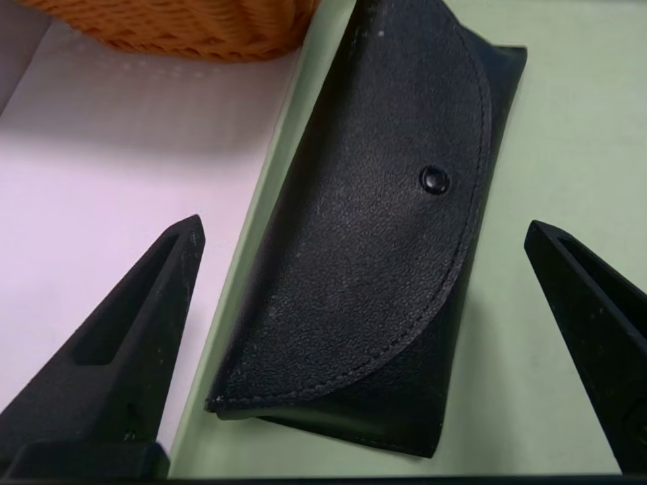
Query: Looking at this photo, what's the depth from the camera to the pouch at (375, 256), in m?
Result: About 0.133 m
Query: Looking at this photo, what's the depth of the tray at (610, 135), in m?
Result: About 0.167 m
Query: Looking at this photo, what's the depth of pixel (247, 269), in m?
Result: About 0.179 m
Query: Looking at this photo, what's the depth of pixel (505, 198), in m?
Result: About 0.167 m
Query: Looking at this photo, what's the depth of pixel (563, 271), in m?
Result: About 0.101 m
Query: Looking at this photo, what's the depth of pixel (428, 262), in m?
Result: About 0.132 m
